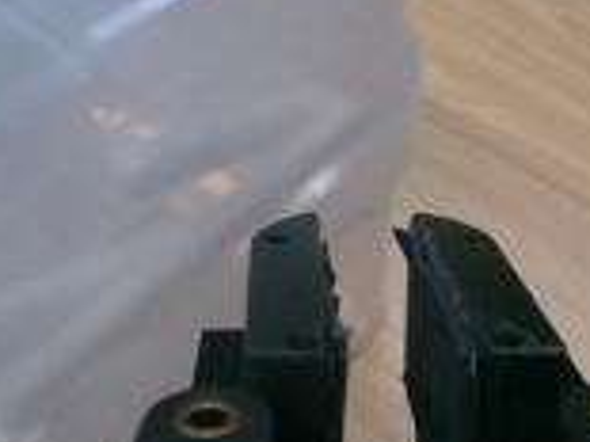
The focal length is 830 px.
(1) Tell me the distance from the viewpoint to point (576, 264). Report lengths in mm. Return JSON.
Solution: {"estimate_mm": 297}
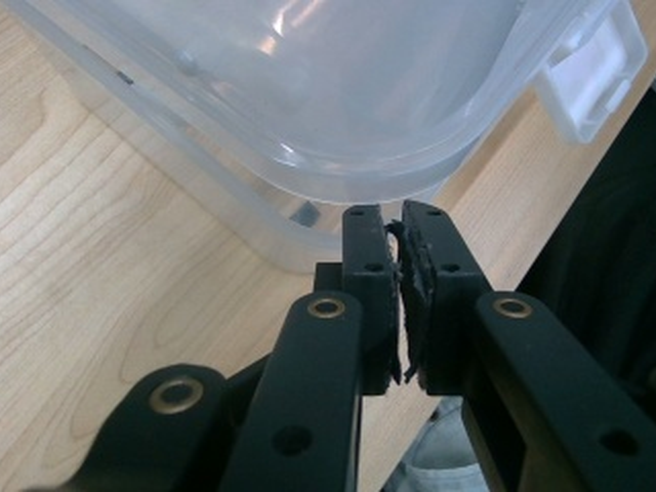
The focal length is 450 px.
(2) Tell me the distance from the viewpoint to point (66, 132). Report lengths in mm. Return JSON.
Solution: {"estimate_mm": 232}
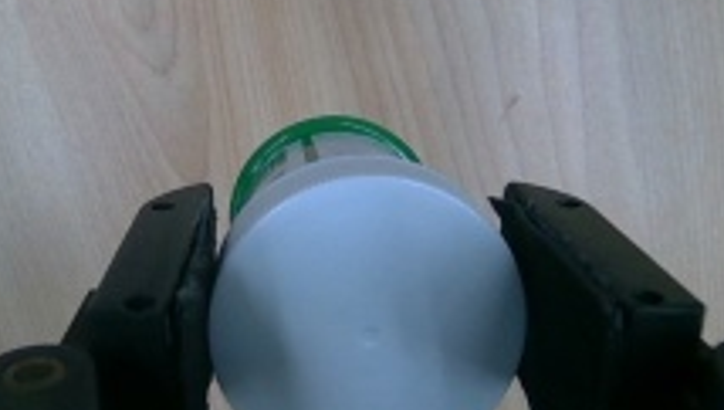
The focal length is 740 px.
(3) Tell me the distance from the viewpoint to point (245, 144). Report lengths in mm. Return JSON.
Solution: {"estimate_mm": 226}
